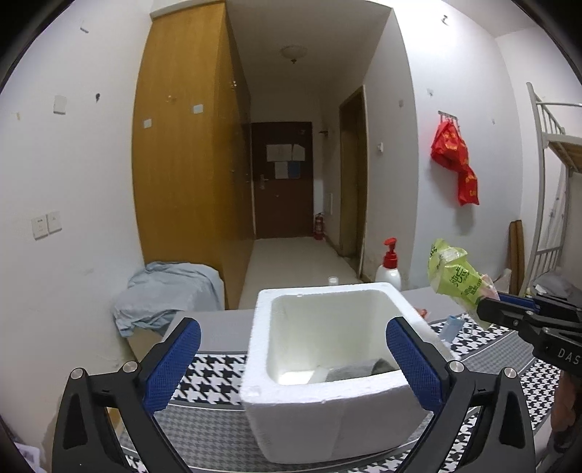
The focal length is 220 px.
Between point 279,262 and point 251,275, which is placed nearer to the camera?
point 251,275

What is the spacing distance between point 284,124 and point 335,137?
1109 millimetres

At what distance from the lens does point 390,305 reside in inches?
9.57

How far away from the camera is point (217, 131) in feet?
3.954

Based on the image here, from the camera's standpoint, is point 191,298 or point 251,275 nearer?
point 191,298

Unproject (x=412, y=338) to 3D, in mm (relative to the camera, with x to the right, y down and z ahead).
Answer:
(52, 37, 82)

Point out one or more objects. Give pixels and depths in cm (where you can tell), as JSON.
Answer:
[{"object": "packet", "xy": [455, 277], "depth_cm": 13.8}, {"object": "white foam box", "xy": [320, 411], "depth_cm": 12.6}, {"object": "small white jar", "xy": [333, 280]}, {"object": "houndstooth cloth", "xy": [211, 371], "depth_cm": 33.0}]

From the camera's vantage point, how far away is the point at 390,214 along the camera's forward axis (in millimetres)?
1630

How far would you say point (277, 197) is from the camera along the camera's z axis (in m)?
3.705

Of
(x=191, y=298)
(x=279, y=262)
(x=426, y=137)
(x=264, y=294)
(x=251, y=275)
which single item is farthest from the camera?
(x=279, y=262)

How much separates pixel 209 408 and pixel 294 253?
291.0 centimetres

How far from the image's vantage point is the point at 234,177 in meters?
1.890

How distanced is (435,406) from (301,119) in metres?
3.996

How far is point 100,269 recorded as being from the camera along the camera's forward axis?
829 mm

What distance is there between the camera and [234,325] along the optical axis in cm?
46.0

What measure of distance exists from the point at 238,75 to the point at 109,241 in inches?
79.29

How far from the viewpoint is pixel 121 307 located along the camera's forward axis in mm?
886

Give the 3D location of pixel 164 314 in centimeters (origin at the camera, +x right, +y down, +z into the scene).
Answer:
(-59.8, 28.6, 89.9)
